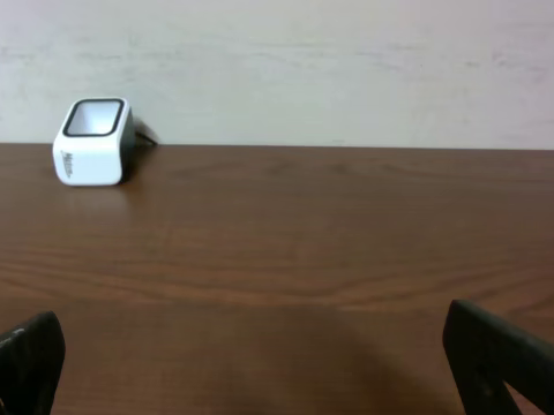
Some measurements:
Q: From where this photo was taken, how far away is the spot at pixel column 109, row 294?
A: 0.319 m
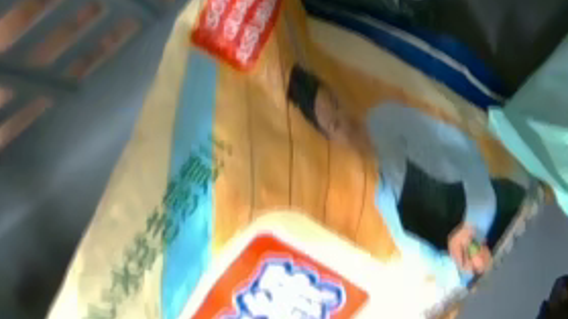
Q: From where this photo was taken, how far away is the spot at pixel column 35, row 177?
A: 0.221 m
